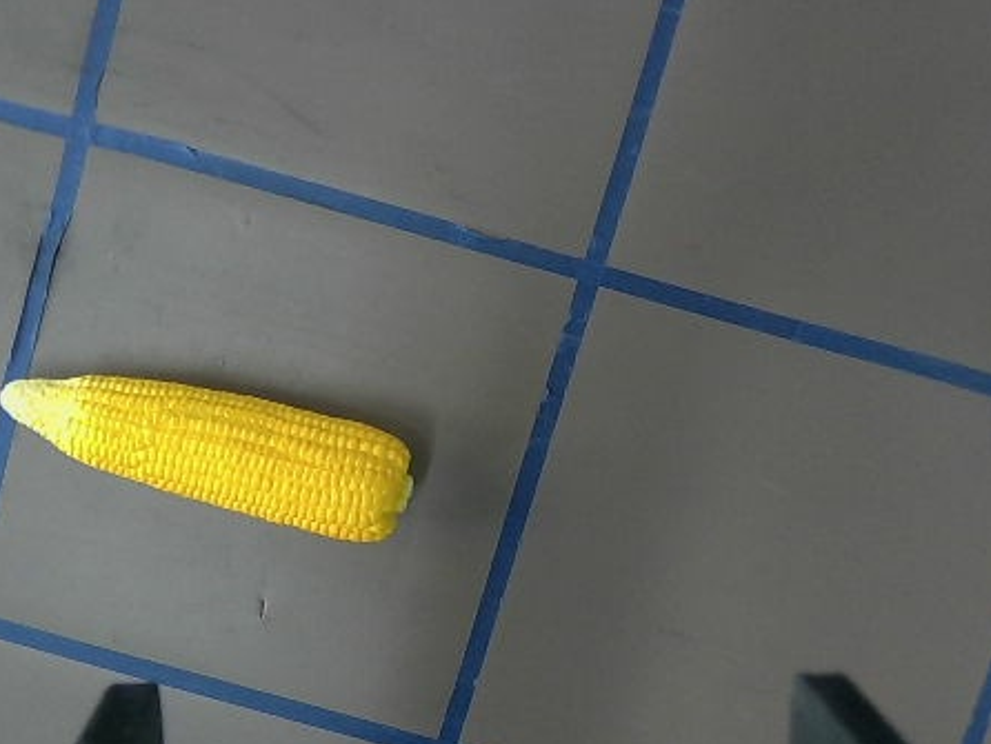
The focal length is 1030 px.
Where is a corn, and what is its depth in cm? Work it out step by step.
Pixel: (289, 465)
Opposite edges: (1, 394), (410, 496)
Size in the image = √((410 − 1)² + (496 − 394)²) = 422 px
Physical size ≈ 18.7 cm
Depth = focal length × physical size ÷ size in the image = 1030 × 18.7 ÷ 422 = 45.6 cm
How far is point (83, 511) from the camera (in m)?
0.48
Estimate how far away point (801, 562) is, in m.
0.48
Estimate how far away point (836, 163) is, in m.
0.46
